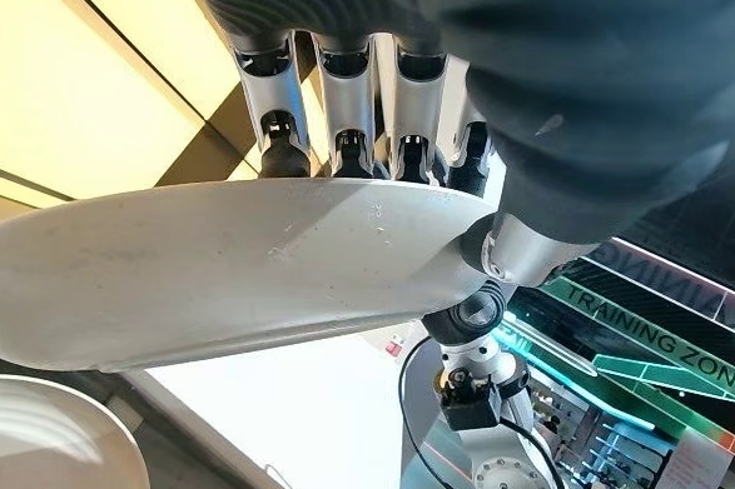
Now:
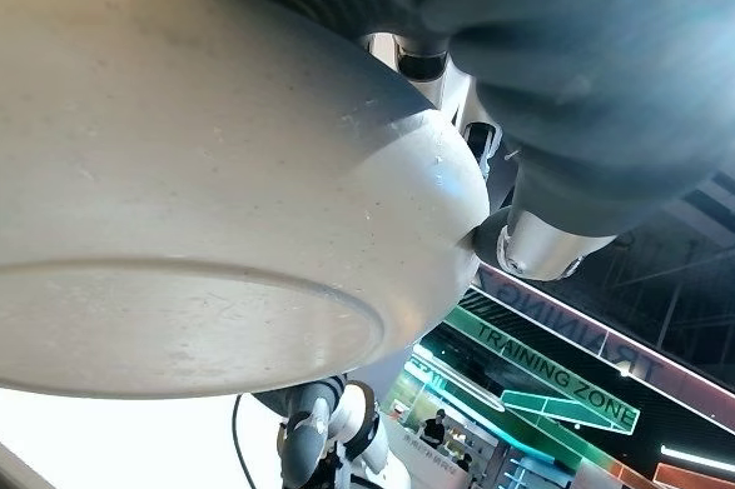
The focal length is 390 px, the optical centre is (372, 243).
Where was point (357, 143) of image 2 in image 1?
moved
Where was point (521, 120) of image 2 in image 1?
on the gripper
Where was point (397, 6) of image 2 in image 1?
on the gripper
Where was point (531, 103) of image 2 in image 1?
on the gripper
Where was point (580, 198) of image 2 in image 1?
on the gripper
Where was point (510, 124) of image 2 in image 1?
on the gripper
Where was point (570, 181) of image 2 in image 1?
on the gripper
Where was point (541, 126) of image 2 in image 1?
on the gripper
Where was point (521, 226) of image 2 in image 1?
on the gripper
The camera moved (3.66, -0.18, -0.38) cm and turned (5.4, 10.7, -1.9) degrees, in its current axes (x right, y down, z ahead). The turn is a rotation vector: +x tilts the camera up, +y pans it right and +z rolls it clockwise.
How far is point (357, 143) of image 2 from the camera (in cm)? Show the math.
Same point in image 1: it moved, so can't triangulate
Depth ≈ 6.9 cm
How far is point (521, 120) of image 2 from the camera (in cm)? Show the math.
Same point in image 1: it moves with the camera, so can't triangulate
Depth ≈ 6.5 cm
